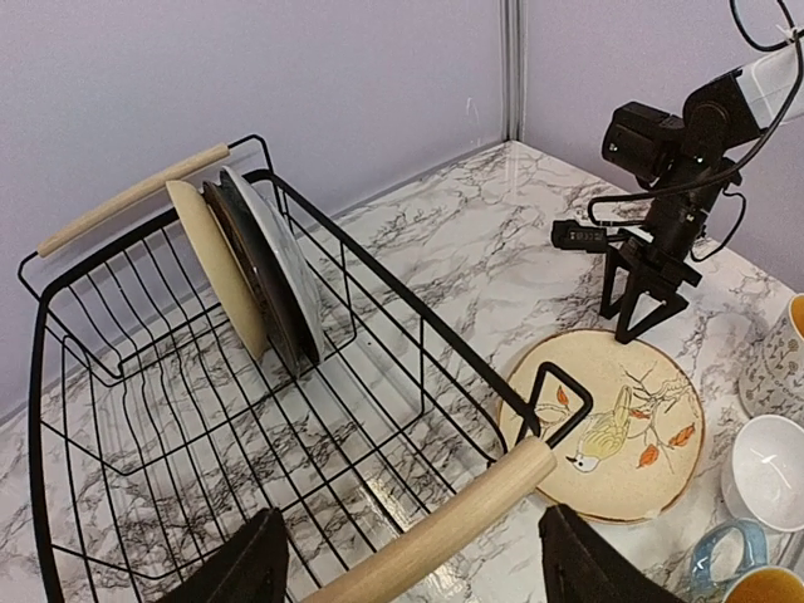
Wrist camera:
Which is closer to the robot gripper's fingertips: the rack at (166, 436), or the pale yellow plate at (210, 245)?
The pale yellow plate
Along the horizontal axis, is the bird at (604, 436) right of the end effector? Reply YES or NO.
YES
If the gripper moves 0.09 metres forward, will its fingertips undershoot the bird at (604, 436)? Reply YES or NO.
YES
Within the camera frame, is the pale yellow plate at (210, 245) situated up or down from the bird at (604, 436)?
Up
